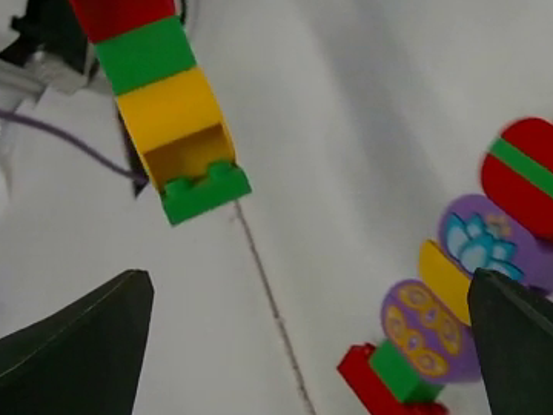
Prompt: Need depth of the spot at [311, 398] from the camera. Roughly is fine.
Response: 0.41 meters

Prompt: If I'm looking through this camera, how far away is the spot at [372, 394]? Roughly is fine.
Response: 0.33 meters

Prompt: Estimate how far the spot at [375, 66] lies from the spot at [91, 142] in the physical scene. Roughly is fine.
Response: 0.45 meters

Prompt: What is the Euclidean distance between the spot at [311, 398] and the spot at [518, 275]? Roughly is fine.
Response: 0.18 meters

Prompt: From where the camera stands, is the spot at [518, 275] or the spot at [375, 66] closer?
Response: the spot at [518, 275]

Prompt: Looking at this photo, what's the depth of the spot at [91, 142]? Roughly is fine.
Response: 0.76 meters

